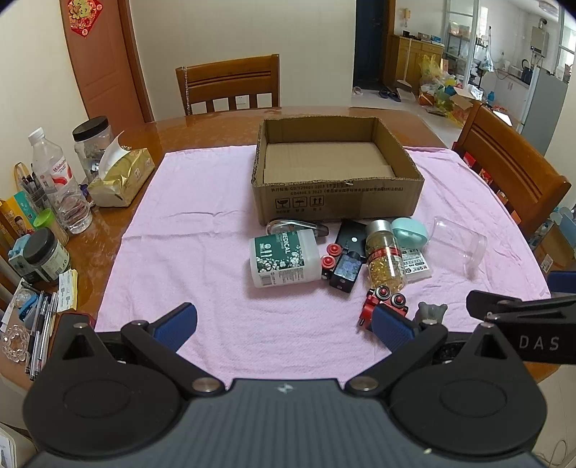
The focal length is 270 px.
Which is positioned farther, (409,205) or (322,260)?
(409,205)

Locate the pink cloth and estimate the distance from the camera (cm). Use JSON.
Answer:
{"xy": [202, 259], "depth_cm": 36.3}

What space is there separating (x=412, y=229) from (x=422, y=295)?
95 millimetres

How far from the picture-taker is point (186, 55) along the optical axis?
165.7 cm

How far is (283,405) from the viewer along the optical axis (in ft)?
0.172

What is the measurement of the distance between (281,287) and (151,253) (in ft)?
0.675

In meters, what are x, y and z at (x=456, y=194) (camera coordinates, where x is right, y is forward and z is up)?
(0.335, 0.438, 0.092)

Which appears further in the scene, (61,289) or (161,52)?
(161,52)

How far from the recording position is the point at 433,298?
0.307 meters

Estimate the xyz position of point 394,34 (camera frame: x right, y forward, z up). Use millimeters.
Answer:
(1552, 2689, 2915)

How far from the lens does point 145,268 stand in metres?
0.354

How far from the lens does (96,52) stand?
1.104 meters

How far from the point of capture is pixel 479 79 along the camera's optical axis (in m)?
2.809

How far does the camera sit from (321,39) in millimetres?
1633

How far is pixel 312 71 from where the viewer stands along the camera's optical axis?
1853 mm

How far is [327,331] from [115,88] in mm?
2139

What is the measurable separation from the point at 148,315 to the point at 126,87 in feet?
7.004

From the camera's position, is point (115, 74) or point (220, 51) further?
point (220, 51)
